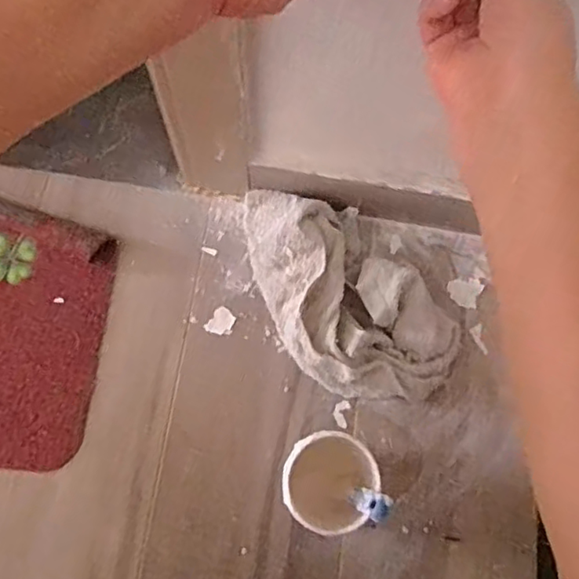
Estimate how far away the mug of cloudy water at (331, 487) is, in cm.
57.9
